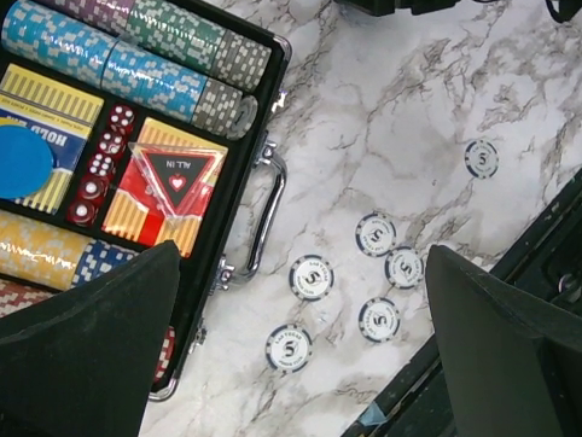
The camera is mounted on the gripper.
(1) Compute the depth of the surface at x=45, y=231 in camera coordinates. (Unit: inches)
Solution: 12.9 inches.
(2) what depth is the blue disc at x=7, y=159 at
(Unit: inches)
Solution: 12.8 inches.
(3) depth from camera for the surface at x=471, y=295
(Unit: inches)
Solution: 4.0 inches.
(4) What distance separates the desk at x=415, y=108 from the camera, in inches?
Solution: 18.1 inches.
